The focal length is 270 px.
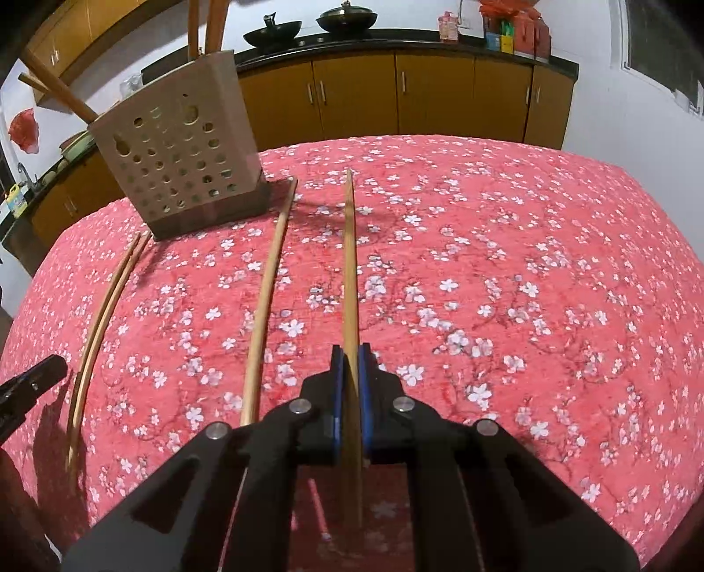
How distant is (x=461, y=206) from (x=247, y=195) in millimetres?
178

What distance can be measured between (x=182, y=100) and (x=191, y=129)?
0.082ft

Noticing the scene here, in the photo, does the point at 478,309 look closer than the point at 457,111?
Yes

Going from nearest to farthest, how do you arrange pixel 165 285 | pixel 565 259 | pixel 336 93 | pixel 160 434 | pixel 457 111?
pixel 160 434 < pixel 565 259 < pixel 165 285 < pixel 336 93 < pixel 457 111

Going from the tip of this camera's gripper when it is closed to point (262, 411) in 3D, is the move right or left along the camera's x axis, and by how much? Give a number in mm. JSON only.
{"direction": "left", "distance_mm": 44}

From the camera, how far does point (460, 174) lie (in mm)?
235

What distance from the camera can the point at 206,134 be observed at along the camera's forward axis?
15.3 cm

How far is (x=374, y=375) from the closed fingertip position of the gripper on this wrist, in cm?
3.9

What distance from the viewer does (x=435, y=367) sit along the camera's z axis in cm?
12.2

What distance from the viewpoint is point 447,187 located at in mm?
220

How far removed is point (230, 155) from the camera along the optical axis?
0.173 meters

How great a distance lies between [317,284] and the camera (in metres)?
0.163

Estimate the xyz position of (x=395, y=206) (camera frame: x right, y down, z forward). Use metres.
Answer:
(0.035, -0.064, 0.206)

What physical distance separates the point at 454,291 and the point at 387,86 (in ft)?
4.186

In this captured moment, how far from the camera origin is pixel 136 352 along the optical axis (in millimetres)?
140

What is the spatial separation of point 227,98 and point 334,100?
116.7 cm

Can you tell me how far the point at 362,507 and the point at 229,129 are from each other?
23.5 centimetres

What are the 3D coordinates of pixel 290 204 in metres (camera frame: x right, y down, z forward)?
(-0.052, -0.071, 0.220)

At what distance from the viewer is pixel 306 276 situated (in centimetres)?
16.8

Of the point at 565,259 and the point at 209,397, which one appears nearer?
the point at 209,397

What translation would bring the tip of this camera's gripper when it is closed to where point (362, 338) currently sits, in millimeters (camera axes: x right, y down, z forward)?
(5, -10, 8)

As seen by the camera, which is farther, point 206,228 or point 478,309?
point 206,228

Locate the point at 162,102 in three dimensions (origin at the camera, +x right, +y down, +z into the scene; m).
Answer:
(-0.132, -0.129, 0.120)

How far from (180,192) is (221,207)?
4.1 centimetres

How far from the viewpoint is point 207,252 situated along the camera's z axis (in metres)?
0.195

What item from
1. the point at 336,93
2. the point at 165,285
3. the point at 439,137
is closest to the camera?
the point at 165,285

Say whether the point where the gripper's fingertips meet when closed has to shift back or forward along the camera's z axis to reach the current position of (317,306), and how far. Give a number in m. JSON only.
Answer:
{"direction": "forward", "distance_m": 0.023}
